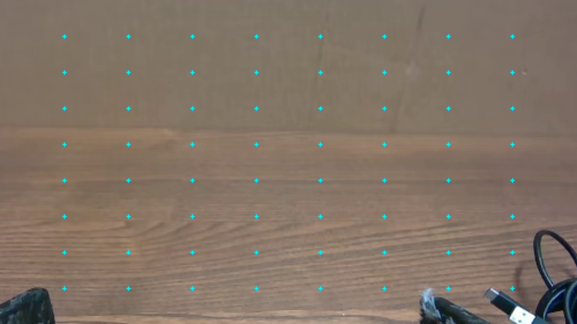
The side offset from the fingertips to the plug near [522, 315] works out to 8.1 in right.
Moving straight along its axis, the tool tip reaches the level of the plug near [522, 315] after 5.1 in.
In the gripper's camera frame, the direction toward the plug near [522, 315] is down.
